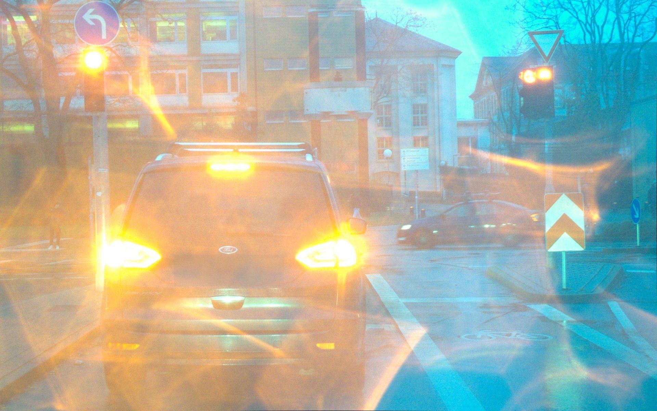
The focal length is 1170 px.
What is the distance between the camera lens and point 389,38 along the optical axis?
18481mm

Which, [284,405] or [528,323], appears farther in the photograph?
[528,323]

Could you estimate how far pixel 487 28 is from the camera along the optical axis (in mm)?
18381

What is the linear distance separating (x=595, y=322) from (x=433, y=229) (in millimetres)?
2396

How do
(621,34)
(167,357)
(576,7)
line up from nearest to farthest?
(167,357) < (621,34) < (576,7)

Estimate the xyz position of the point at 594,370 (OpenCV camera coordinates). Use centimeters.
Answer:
(346, 215, 1510)

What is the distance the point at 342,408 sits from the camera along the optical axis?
749 cm

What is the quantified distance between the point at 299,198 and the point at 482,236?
26.7ft

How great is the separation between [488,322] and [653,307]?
210cm

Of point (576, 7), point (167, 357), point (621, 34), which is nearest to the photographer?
point (167, 357)

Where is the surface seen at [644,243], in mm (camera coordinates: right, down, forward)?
(4076, 531, 15001)

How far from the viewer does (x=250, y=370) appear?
7498mm

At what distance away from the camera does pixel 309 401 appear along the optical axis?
24.5 ft

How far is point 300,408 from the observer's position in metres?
7.50

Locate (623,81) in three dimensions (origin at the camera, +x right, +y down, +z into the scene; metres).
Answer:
(4.58, -1.83, 18.05)

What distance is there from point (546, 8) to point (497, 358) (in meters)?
4.55

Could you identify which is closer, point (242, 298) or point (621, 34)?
point (242, 298)

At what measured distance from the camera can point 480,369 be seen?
15.2m

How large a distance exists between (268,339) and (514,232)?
8365mm

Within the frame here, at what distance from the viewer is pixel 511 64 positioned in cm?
1525

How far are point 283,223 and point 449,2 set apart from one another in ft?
37.8

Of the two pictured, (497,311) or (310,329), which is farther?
(497,311)

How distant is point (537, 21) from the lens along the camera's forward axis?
59.9 feet
